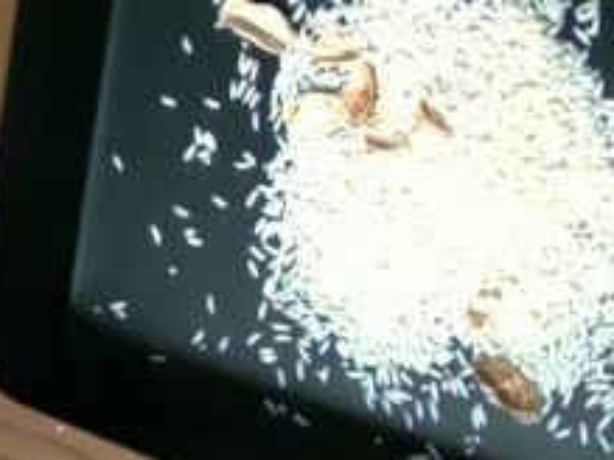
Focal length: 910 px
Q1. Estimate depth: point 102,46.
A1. about 317mm

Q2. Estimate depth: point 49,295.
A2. about 329mm

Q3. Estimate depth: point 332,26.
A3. about 286mm

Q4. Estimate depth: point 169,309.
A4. about 322mm

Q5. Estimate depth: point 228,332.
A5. about 314mm

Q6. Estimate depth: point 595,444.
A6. about 271mm

